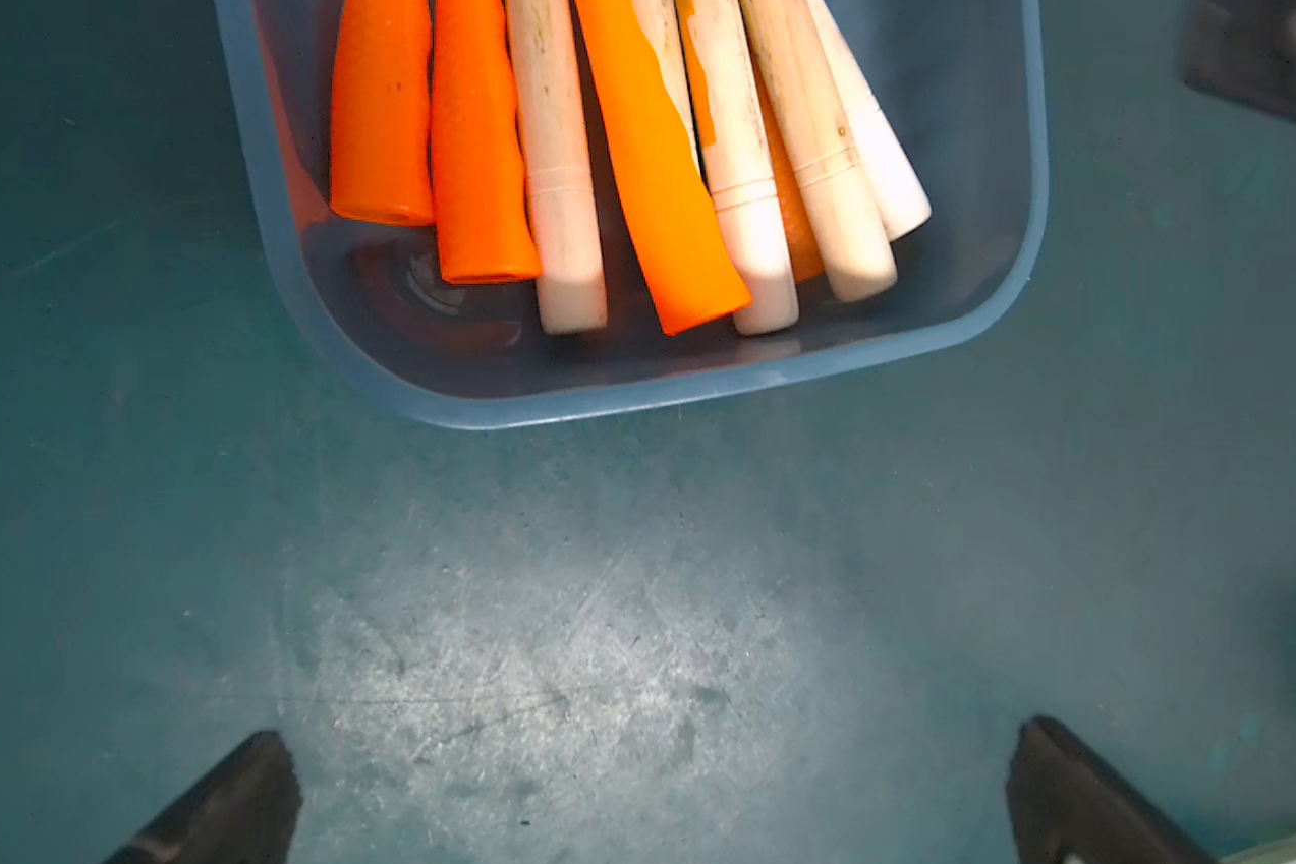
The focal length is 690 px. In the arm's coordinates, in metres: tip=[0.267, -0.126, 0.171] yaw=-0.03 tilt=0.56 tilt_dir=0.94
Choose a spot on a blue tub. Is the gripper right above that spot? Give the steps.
Blue tub: pixel (1036, 120)
Spot straight below the gripper: (480, 542)
Error right in the image ≈ 0.179 m
Error up in the image ≈ 0.136 m
Image right, in the arm's axes = (cos(yaw), sin(yaw)) = (cos(-0.03), sin(-0.03)) = (1.000, -0.030)
Image up, in the arm's axes = (-sin(yaw), cos(yaw)) = (0.030, 1.000)
Move = error right * image right + error up * image up = 0.179 * (1.000, -0.030) + 0.136 * (0.030, 1.000) = (0.183, 0.131) m
Goal = tip + move = (0.267, -0.126) + (0.183, 0.131) = (0.450, 0.005) m
Length of the move = sqrt(0.183^2 + 0.131^2) = 0.225 m
Lined up (within 0.02 m)? 0.225 >= 0.02, so no
